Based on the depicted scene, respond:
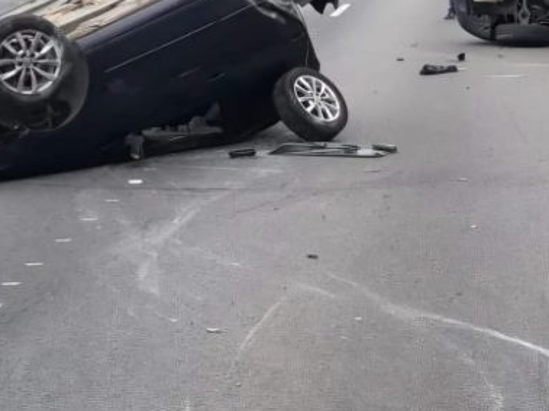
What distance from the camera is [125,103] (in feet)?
32.2

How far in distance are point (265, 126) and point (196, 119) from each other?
671mm

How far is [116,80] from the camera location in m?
9.71

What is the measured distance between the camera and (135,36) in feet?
32.1

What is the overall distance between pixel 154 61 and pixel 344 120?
1.95 metres

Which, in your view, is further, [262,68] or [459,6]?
[459,6]

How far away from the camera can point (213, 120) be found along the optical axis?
35.7 feet

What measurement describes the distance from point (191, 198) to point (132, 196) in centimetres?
41

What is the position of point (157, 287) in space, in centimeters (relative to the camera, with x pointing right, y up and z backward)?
(-58, -40, -701)

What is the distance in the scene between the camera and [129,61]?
9747mm

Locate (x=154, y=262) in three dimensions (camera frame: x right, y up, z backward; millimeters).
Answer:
(-633, -301, -7520)

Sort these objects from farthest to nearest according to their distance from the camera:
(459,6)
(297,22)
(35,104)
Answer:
(459,6) → (297,22) → (35,104)

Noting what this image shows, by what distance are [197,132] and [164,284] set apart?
383 cm

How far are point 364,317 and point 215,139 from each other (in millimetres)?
4651

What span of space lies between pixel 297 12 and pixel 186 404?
20.2 ft

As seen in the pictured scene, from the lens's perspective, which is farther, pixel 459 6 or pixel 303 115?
pixel 459 6

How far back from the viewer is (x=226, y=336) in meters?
6.20

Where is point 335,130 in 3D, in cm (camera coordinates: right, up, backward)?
(47, 58, -1105)

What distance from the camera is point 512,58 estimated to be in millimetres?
17867

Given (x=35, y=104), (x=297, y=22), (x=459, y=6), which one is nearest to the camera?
(x=35, y=104)

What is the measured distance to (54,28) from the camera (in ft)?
30.8

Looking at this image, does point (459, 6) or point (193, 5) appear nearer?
point (193, 5)

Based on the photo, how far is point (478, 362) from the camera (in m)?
5.83
